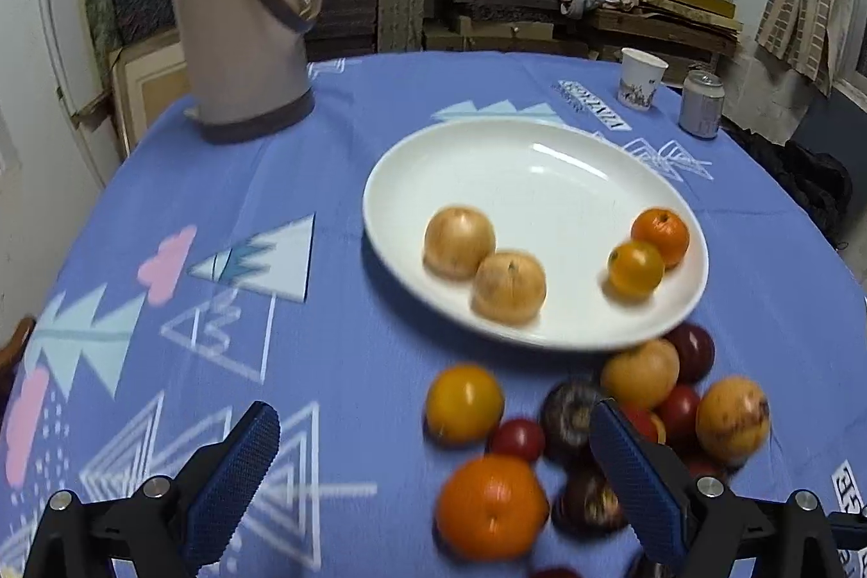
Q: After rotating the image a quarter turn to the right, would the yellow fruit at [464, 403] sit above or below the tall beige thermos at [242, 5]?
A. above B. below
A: B.
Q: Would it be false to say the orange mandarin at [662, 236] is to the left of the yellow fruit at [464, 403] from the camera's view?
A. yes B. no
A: A.
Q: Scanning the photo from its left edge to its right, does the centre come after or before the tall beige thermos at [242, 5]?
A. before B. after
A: B.
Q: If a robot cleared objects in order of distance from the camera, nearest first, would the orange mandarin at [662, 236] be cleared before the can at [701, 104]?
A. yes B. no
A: A.
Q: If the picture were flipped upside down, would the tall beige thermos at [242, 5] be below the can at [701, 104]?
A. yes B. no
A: A.
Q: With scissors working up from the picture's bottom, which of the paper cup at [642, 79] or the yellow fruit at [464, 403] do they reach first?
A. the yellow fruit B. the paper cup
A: A.
